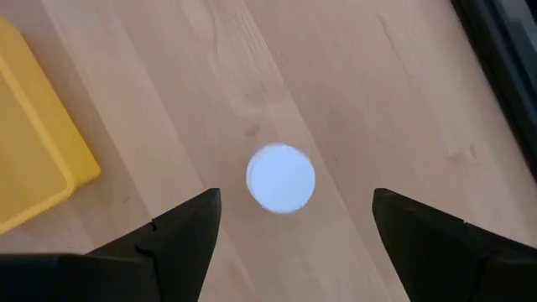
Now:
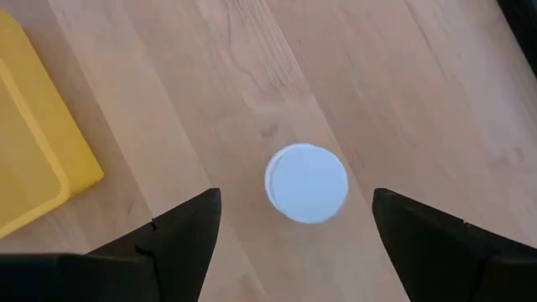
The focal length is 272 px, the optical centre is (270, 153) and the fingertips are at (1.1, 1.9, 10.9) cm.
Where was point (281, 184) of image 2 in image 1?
[259, 181]
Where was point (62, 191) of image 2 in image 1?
[68, 188]
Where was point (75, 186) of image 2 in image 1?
[79, 183]
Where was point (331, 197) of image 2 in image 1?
[301, 190]
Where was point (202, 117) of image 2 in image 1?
[192, 118]
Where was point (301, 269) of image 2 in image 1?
[280, 255]
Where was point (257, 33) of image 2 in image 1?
[240, 38]
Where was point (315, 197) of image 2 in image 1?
[288, 191]
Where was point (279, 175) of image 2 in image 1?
[258, 173]
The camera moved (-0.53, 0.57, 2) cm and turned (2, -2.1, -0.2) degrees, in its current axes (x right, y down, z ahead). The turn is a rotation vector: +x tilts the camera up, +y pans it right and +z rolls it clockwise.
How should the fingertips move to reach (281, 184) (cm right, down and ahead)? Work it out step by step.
Match in image 1: (259, 181)
Lens distortion: small
With the camera's turn undone = (259, 181) rotated by (-2, 2.1, 0.2) degrees = (269, 191)
Shift in x = 269 - 281 = -12 px
Pixels from centre = 269 - 270 = -1 px
Depth = (focal length * move right - pixels from centre * move ahead) / shift = (272 * (-0.53) - (-1) * 2) / (-12) = (-144.16 - (-2)) / (-12) = -142.16 / (-12) = 11.8 cm
Right of the camera = (x - centre x) * depth / focal length = (281 - 270) * 11.8 / 272 = 0.5 cm
Down from the camera = (y - centre y) * depth / focal length = (184 - 153) * 11.8 / 272 = 1.3 cm
Offset = (right, down, depth) - fingertips = (0.5, 1.3, 11.8) - (1.1, 1.9, 10.9) = (-0.6, -0.6, 0.9) cm
Is that point where the fingertips would close? maybe
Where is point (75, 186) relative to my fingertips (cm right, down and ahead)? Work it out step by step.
Match in image 1: (79, 183)
Lens distortion: small, but the parallax is too slight for a reliable depth
Depth ≈ 13.9 cm
Right of the camera = (x - centre x) * depth / focal length = (75 - 270) * 13.9 / 272 = -10.0 cm
Down from the camera = (y - centre y) * depth / focal length = (186 - 153) * 13.9 / 272 = 1.7 cm
Offset = (right, down, depth) - fingertips = (-10.0, 1.7, 13.9) - (1.1, 1.9, 10.9) = (-11.1, -0.2, 3.0) cm
Is that point where the fingertips would close? no
